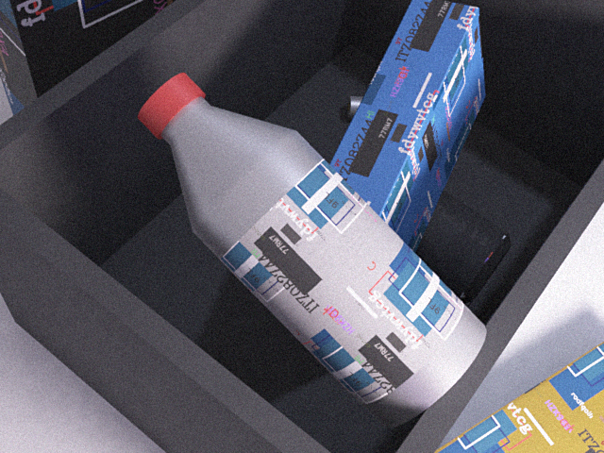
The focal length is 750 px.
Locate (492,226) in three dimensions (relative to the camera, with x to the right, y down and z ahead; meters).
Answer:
(0.127, 0.000, 0.501)

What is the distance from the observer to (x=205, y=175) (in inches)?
12.69

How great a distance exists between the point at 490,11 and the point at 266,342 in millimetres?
291

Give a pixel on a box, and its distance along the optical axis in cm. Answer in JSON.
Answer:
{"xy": [415, 116], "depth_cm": 41.2}

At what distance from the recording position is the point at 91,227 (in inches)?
19.08

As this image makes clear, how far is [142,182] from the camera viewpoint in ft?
1.66

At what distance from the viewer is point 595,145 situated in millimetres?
573

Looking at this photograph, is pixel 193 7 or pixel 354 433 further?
pixel 354 433

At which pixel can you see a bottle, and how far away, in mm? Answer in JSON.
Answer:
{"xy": [316, 255], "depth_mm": 315}

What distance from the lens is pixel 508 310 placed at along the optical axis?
349 millimetres

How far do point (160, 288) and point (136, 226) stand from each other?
5.0 centimetres

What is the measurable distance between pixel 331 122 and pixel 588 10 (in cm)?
21.2

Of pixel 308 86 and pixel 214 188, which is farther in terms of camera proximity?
pixel 308 86

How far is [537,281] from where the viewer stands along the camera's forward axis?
0.36 meters

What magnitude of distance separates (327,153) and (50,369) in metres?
0.26

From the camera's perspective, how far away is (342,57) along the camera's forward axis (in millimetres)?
660

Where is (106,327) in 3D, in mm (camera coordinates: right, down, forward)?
(-92, 47, 351)

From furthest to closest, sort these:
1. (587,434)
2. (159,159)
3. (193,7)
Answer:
(159,159) > (587,434) > (193,7)

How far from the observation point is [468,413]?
49.9 centimetres
